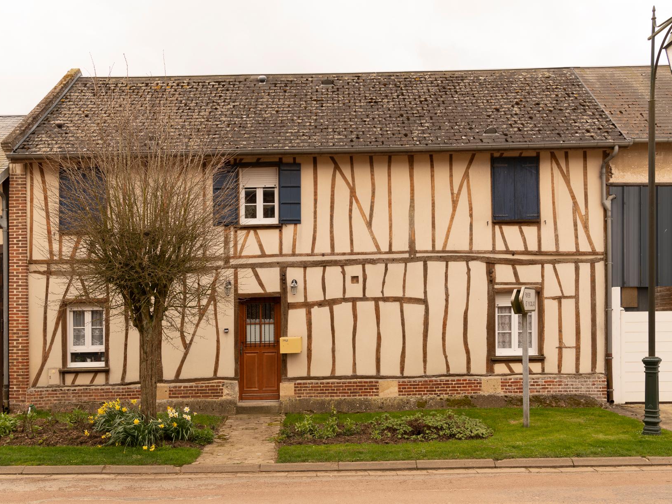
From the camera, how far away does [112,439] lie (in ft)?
29.7

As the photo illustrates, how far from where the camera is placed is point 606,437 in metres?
9.56

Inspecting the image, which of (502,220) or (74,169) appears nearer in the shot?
(74,169)

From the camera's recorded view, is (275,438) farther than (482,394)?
No

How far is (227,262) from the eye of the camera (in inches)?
465

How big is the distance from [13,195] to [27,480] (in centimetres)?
614

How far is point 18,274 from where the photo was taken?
11.8m

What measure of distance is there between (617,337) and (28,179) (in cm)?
1214

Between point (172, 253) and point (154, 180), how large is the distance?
1131mm

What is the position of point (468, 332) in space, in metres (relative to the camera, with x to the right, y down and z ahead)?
(2.64, 1.61, 12.13)

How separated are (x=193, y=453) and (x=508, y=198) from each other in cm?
763

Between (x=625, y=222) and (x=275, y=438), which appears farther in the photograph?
(x=625, y=222)

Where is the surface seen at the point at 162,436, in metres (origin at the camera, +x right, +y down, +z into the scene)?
(-2.69, 2.86, 9.31)

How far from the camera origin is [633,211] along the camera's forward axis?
1244cm

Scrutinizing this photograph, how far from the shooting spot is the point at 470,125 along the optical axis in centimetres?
1260

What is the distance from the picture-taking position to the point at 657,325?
1231 centimetres

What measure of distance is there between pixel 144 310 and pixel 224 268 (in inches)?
117

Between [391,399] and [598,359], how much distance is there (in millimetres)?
4216

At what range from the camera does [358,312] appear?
39.6 ft

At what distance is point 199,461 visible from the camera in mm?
8729

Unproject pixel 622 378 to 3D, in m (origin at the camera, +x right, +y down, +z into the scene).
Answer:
(5.75, 2.53, 12.25)
